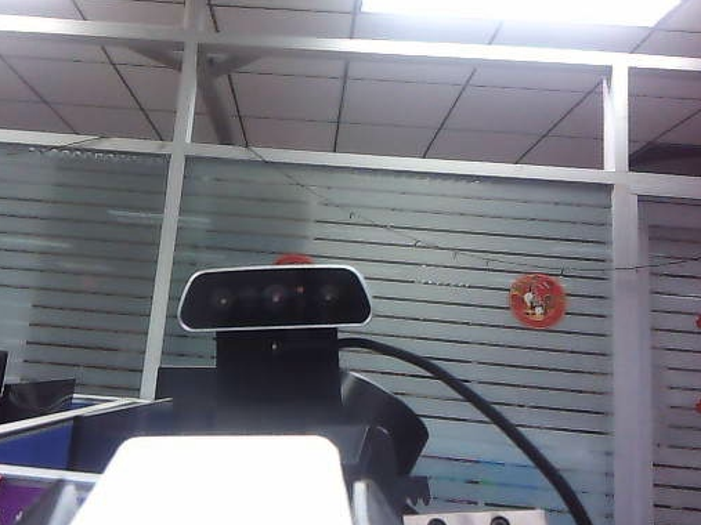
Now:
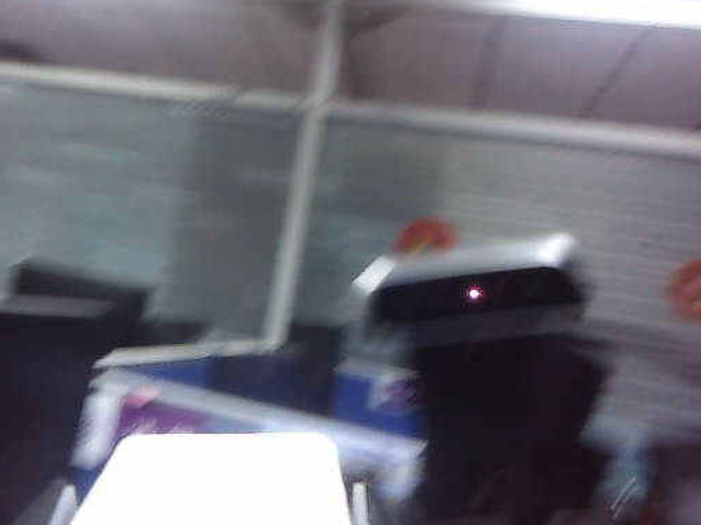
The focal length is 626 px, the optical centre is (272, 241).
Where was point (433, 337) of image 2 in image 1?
moved
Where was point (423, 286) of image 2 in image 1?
moved
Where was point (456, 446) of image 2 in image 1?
hidden
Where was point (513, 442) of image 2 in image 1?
hidden
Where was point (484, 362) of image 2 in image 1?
moved
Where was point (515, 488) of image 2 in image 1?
out of view
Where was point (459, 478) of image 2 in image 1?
out of view
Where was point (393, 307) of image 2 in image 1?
moved
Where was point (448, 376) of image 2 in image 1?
moved
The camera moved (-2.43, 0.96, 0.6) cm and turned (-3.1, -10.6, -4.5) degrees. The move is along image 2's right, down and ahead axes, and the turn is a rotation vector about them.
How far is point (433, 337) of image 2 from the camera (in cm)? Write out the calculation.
Same point in image 1: it moved, so can't triangulate
Depth: about 22.9 cm
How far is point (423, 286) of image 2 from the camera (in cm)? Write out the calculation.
Same point in image 1: it moved, so can't triangulate
Depth: about 22.7 cm
